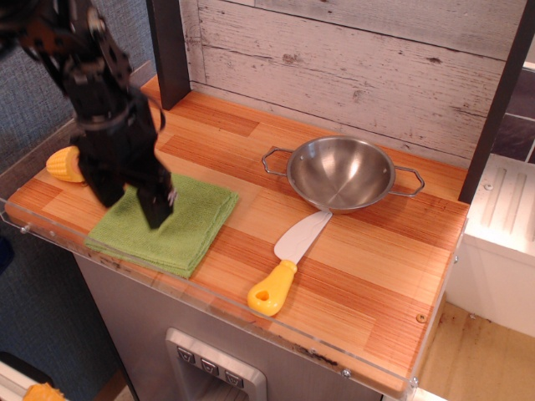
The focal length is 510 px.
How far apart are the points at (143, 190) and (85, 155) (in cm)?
6.9
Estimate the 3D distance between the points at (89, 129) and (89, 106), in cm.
1.6
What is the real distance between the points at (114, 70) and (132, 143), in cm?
6.8
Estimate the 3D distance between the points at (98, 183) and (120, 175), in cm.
3.1
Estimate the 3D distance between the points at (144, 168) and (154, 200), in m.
0.027
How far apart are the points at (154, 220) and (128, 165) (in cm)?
5.3
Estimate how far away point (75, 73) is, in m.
0.350
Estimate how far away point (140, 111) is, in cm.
39.5
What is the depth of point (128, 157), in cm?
40.0
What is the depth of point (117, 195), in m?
0.466
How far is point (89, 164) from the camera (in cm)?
42.8
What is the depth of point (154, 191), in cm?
40.1
